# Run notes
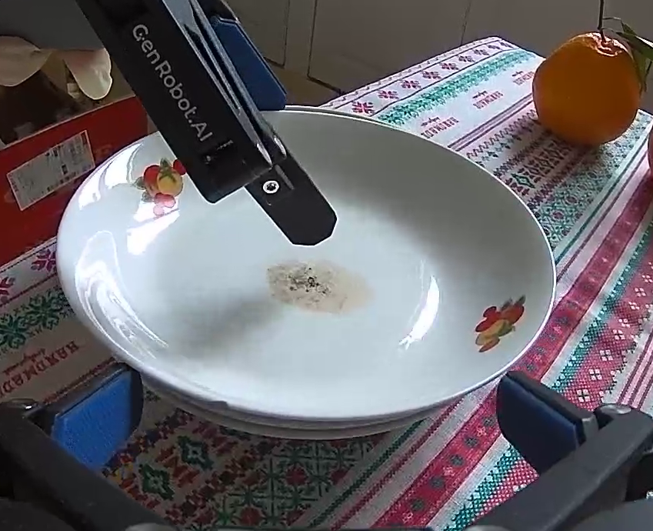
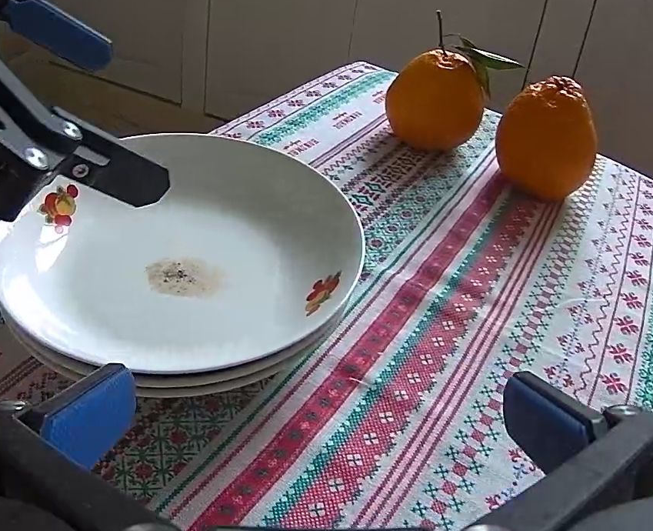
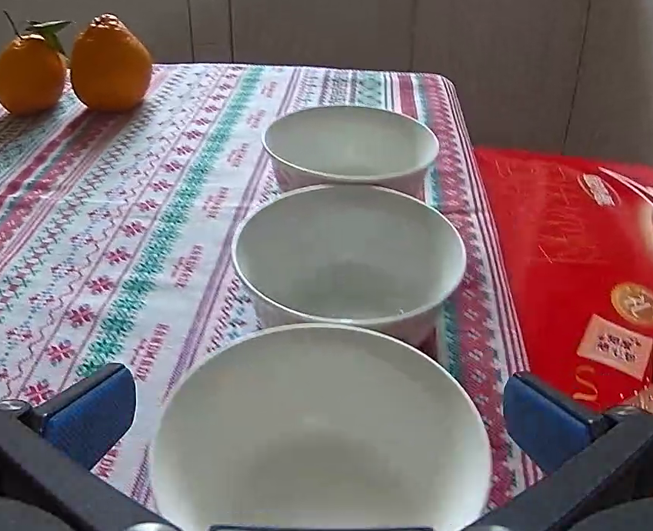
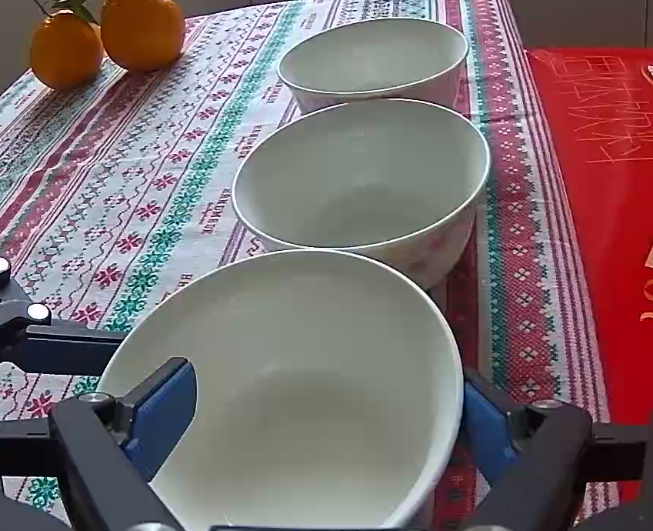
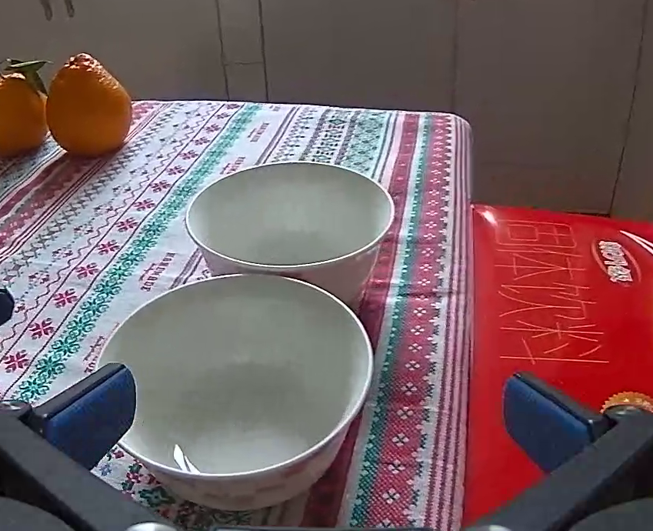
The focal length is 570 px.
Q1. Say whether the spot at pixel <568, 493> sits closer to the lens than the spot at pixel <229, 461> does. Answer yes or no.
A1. yes

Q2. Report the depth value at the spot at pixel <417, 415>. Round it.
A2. 25 cm

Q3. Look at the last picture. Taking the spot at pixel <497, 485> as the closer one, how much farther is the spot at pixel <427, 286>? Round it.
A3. 9 cm

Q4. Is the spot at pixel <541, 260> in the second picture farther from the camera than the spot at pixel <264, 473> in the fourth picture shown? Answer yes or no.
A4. yes

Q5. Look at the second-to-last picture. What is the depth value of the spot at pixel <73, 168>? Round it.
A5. 40 cm

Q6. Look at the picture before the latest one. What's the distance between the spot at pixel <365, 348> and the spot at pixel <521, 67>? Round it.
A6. 30 cm

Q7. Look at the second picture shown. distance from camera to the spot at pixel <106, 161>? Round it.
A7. 17 cm

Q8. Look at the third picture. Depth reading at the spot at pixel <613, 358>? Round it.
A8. 29 cm

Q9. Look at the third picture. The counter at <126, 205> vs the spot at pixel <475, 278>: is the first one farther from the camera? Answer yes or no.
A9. yes

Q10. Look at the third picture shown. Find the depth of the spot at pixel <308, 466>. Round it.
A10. 22 cm

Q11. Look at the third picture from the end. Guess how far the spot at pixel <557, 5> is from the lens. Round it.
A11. 104 cm

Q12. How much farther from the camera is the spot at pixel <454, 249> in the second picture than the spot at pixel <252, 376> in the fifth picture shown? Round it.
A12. 10 cm

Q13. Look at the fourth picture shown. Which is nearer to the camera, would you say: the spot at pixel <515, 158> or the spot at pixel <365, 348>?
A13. the spot at pixel <365, 348>

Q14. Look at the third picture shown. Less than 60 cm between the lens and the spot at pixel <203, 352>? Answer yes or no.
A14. yes

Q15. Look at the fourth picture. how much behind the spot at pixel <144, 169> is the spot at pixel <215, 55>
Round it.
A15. 13 cm

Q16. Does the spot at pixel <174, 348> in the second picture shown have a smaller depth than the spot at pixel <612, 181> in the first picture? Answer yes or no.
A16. yes

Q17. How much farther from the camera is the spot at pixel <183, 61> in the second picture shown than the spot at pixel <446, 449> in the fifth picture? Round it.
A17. 113 cm

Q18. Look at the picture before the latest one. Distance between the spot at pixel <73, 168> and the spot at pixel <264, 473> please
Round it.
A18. 32 cm

